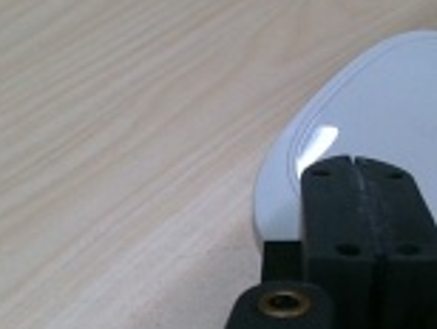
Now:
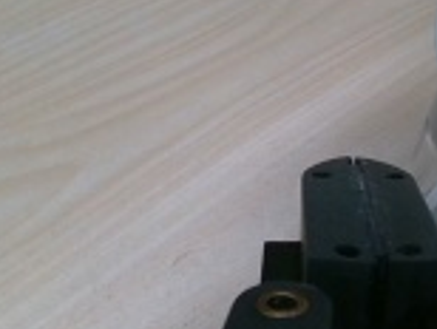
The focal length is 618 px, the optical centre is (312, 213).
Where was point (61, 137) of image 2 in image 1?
out of view
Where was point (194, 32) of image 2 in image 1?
[51, 144]
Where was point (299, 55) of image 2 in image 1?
[167, 158]
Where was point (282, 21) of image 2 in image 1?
[148, 120]
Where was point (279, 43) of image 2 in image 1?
[145, 147]
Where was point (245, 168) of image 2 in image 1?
[109, 301]
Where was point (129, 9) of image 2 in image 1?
out of view
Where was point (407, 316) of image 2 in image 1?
on the gripper
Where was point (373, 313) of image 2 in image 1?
on the gripper
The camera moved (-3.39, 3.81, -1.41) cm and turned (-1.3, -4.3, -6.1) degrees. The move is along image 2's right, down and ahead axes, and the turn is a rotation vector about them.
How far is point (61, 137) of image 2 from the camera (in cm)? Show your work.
In image 1: out of view, so can't triangulate
Depth by eye ≈ 24.8 cm
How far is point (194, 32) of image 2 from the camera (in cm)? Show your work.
In image 1: (51, 144)
Lens distortion: small
Corrected for the turn = (51, 144) rotated by (1.3, 4.3, 6.1) degrees = (112, 108)
Parallax in x = 112 − 194 = -82 px
Pixels from centre = 112 − 312 = -200 px
Depth = (focal length × move right − pixels from centre × move ahead) ÷ parallax = (618 × (-3.39) − (-200) × (-1.41)) ÷ (-82) = (-2095.02 − 282) ÷ (-82) = -2377.02 ÷ (-82) = 29.0 cm
